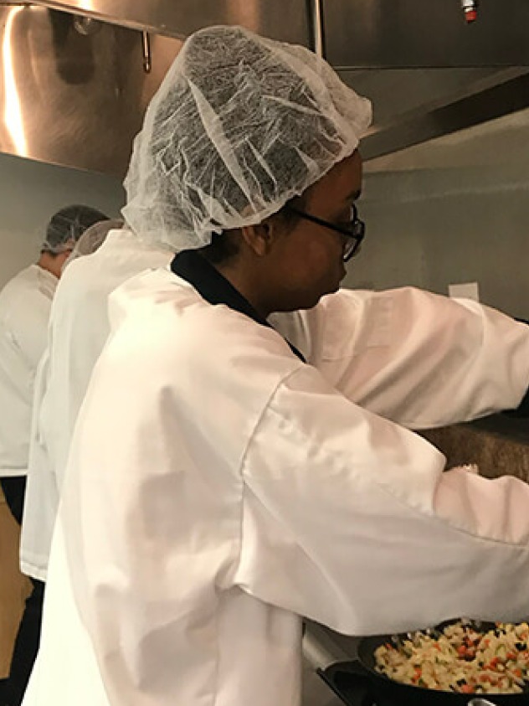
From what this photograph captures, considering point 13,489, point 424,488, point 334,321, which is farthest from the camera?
point 13,489

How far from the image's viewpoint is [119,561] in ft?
2.98

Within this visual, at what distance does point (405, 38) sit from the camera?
141 centimetres

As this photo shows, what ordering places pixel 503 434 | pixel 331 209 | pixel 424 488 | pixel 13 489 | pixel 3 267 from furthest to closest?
pixel 3 267
pixel 13 489
pixel 503 434
pixel 331 209
pixel 424 488

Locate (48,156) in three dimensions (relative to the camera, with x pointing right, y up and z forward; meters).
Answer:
(-0.55, 0.50, 2.86)

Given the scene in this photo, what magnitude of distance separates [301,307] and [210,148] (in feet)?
0.59

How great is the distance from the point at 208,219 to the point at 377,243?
4.65ft

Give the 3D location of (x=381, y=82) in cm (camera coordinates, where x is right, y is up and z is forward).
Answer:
(22, 51, 208)

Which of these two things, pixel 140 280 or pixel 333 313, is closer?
pixel 140 280

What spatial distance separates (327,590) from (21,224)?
315 cm

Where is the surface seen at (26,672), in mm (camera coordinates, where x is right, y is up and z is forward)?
(-645, -864, 2923)

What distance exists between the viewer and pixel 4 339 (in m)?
3.09

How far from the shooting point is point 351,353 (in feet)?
4.21

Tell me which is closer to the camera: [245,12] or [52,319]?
[245,12]

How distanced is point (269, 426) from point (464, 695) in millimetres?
359

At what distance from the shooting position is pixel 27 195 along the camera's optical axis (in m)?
3.85

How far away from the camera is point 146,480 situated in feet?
2.94

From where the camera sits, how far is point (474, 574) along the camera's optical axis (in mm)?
896

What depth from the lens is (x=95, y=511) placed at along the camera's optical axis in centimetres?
93

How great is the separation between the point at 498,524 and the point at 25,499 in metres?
1.99

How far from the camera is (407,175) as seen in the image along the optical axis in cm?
219

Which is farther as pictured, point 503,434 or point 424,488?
point 503,434

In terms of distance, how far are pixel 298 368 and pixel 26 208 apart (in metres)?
3.10
